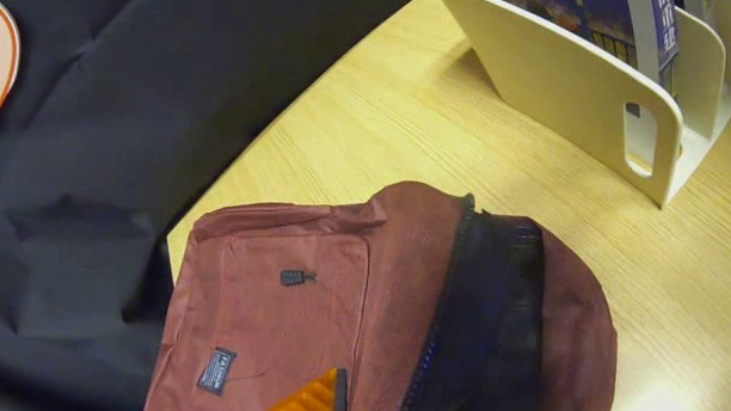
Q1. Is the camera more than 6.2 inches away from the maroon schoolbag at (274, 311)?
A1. Yes.

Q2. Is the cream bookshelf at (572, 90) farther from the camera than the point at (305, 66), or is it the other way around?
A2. The point at (305, 66).

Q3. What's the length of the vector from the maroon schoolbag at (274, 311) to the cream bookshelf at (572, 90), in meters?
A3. Approx. 0.324 meters.

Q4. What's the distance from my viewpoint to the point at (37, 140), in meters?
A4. Approx. 0.400 meters.

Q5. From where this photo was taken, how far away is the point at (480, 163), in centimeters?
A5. Approx. 37.4 centimeters.

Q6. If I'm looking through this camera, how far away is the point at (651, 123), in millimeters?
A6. Approx. 214 millimeters.

